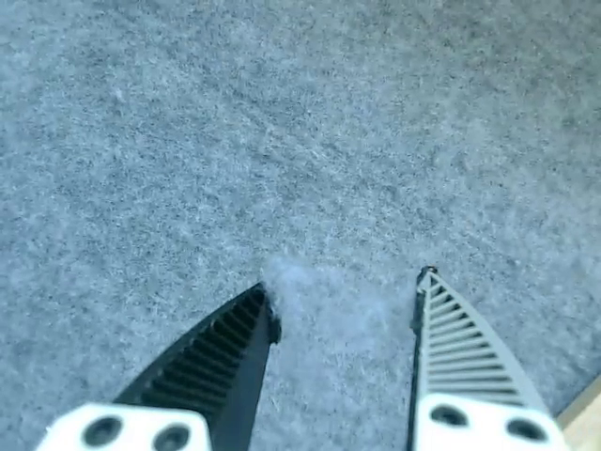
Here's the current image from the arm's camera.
The surface at <575, 85> has a depth from the camera of twenty-one centimetres.
Seen from the camera, the surface at <331, 204> lies at a depth of nineteen centimetres.
Between the surface at <417, 219> and the surface at <193, 143>, the distance is ten centimetres.
The surface at <417, 219> lies at roughly nineteen centimetres from the camera.
